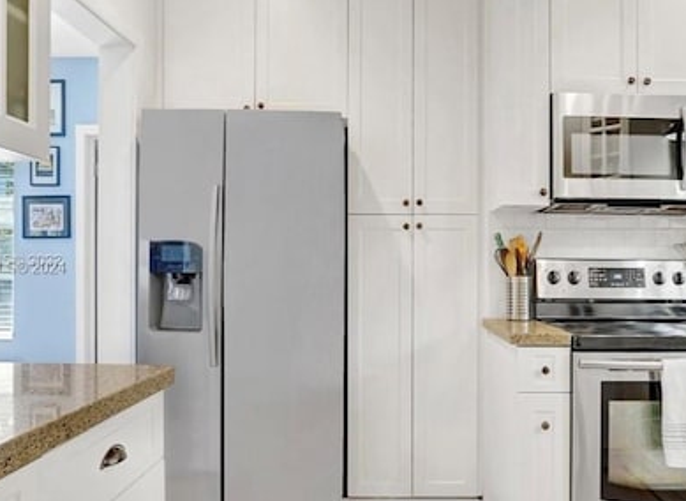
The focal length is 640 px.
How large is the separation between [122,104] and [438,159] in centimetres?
142

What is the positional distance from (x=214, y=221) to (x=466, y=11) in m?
1.56

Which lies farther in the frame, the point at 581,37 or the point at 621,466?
the point at 581,37

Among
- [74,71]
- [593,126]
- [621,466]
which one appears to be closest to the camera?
[621,466]

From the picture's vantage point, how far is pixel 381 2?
3059 millimetres

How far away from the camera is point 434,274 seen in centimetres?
301

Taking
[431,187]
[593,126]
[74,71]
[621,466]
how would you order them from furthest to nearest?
[74,71], [431,187], [593,126], [621,466]

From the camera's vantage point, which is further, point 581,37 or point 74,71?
point 74,71

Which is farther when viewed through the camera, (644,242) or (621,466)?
(644,242)

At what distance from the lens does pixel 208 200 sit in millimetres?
2701

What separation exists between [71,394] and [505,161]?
6.38 ft

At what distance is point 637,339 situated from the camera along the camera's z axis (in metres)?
2.13

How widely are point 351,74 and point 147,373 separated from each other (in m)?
1.99

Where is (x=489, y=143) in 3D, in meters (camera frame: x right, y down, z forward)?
(0.66, -0.48, 2.85)

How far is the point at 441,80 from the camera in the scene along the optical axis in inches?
120

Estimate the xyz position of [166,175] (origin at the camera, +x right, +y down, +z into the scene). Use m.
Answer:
(-0.72, -0.31, 2.73)

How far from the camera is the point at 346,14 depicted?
10.1 ft

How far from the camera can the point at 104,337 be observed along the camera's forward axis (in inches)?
112

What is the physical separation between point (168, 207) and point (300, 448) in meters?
1.14

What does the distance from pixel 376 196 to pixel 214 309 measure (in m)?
0.93

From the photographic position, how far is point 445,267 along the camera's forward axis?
301 cm

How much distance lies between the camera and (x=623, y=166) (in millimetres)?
2562

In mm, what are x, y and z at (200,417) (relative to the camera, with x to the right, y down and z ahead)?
(-581, 687, 2673)
